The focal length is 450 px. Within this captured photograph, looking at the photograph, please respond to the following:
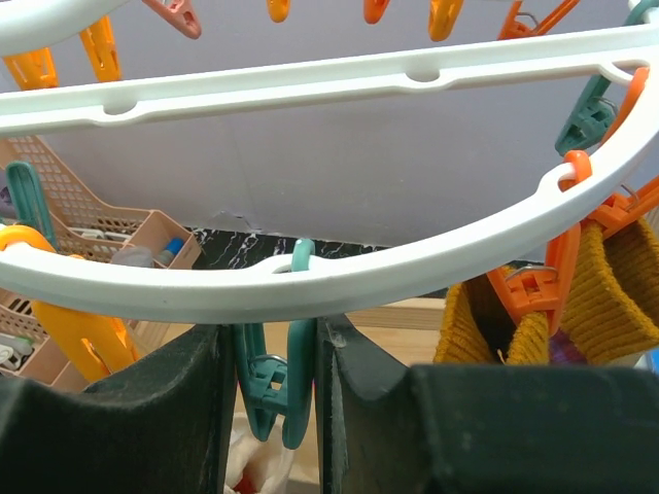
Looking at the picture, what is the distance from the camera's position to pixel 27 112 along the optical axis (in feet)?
0.428

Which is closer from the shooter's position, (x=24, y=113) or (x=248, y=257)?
(x=24, y=113)

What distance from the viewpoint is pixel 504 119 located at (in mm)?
535

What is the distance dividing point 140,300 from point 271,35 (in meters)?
0.526

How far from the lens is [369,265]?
103 millimetres

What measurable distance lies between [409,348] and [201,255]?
40.3 cm

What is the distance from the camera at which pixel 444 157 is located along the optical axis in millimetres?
591

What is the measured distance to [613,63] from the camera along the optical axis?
0.138 meters

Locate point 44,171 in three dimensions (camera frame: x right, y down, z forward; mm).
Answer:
(-498, -133, 745)

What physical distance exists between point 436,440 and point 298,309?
0.072 m

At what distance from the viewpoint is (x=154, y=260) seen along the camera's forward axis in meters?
0.718

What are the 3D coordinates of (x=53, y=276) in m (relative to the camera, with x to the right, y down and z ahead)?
(-0.064, 0.007, 0.099)

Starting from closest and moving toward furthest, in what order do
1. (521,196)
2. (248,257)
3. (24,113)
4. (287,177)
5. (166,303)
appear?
(166,303)
(24,113)
(521,196)
(287,177)
(248,257)

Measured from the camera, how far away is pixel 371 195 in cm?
66.7

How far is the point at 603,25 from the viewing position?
0.446 m

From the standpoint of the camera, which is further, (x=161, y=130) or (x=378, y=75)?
(x=161, y=130)

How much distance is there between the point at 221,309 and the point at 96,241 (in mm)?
756
